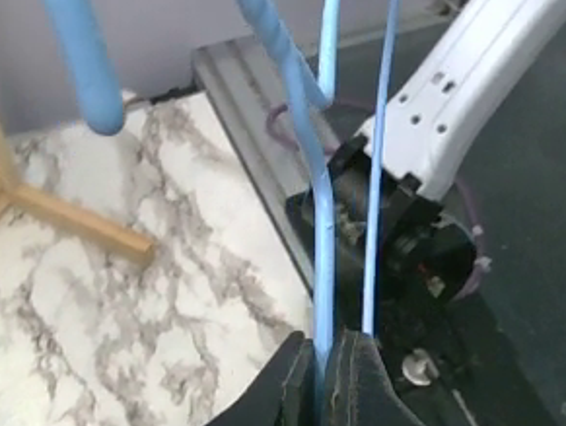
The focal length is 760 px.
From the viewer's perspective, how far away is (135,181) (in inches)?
27.06

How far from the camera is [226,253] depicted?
0.644 metres

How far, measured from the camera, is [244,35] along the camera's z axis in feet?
2.619

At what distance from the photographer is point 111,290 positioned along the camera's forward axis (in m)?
0.620

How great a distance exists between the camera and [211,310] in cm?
61.1

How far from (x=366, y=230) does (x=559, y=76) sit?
1.309 ft

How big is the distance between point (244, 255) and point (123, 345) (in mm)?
122

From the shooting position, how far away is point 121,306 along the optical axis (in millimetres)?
612

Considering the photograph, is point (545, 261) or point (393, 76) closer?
point (545, 261)

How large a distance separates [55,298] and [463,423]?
1.085 feet

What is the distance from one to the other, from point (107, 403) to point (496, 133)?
0.435 meters

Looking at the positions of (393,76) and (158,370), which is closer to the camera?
(158,370)

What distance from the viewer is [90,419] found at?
55.5 centimetres

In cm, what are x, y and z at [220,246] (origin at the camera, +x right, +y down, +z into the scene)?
(-5.1, 2.8, 64.9)

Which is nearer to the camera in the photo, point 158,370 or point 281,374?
point 281,374

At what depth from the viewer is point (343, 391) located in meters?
0.107

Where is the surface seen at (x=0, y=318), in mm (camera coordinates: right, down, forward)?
(-214, 81, 603)
